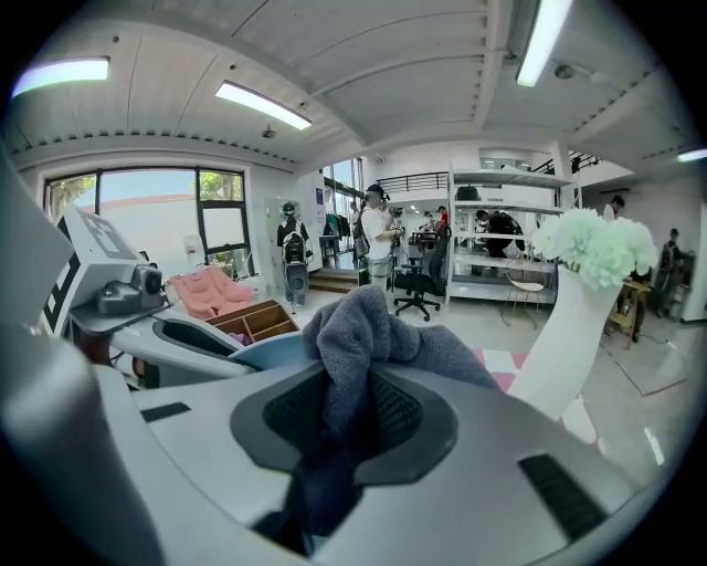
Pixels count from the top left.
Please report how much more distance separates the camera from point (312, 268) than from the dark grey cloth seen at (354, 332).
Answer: Taking the dark grey cloth seen at (354, 332) as the reference, point (312, 268) is farther away by 12.0 feet.
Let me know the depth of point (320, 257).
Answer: Point (320, 257) lies at roughly 12.9 feet from the camera.
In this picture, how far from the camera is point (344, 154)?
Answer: In camera coordinates, point (344, 154) has a depth of 9.4 feet.
